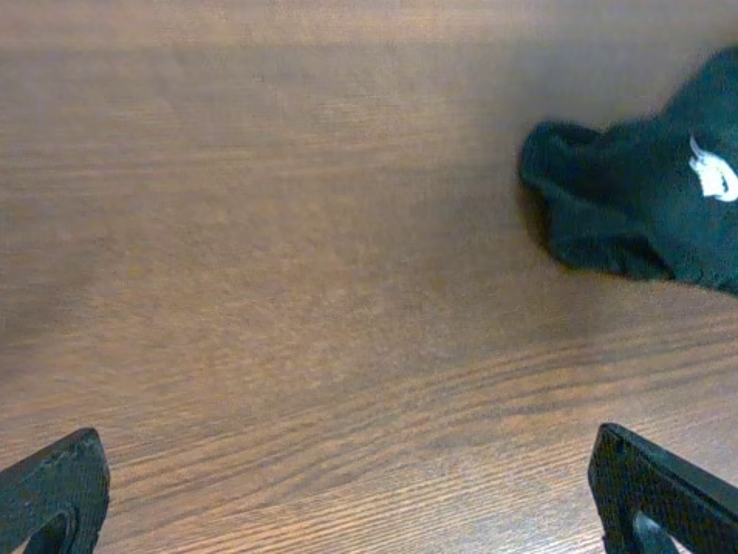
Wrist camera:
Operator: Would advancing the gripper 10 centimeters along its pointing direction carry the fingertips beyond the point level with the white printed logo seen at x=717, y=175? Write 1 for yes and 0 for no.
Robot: 0
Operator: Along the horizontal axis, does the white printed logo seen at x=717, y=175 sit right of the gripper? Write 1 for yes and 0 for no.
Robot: 1
